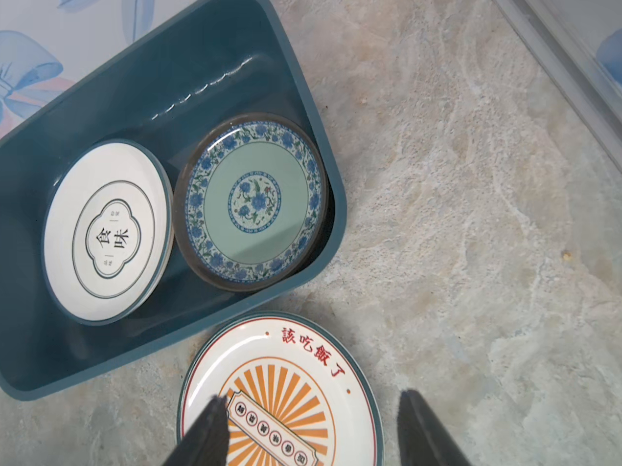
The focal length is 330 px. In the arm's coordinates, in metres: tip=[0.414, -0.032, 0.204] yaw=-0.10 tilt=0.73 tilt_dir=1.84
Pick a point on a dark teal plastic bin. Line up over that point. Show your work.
Dark teal plastic bin: at (214, 67)
Where the gripper would land: (372, 341)
Gap right in the image ≈ -0.145 m
Gap up in the image ≈ 0.250 m
Image right, in the arm's axes = (cos(yaw), sin(yaw)) = (cos(-0.10), sin(-0.10)) = (0.995, -0.100)
Image up, in the arm's axes = (-sin(yaw), cos(yaw)) = (0.100, 0.995)
Move = gap right × image right + gap up × image up = -0.145 × (0.995, -0.100) + 0.250 × (0.100, 0.995) = (-0.119, 0.263) m
Goal = tip + move = (0.414, -0.032) + (-0.119, 0.263) = (0.295, 0.231) m
Distance to move = √((-0.119)² + 0.263²) = 0.289 m
Lined up to begin with (within 0.02 m)? 0.289 ≥ 0.02, so no
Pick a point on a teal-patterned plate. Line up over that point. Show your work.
Teal-patterned plate: at (250, 191)
Where the gripper would land: (372, 341)
Gap right in the image ≈ -0.103 m
Gap up in the image ≈ 0.123 m
Image right, in the arm's axes = (cos(yaw), sin(yaw)) = (cos(-0.10), sin(-0.10)) = (0.995, -0.100)
Image up, in the arm's axes = (-sin(yaw), cos(yaw)) = (0.100, 0.995)
Move = gap right × image right + gap up × image up = -0.103 × (0.995, -0.100) + 0.123 × (0.100, 0.995) = (-0.090, 0.133) m
Goal = tip + move = (0.414, -0.032) + (-0.090, 0.133) = (0.324, 0.101) m
Distance to move = √((-0.090)² + 0.133²) = 0.161 m
Lined up to begin with (within 0.02 m)? 0.161 ≥ 0.02, so no
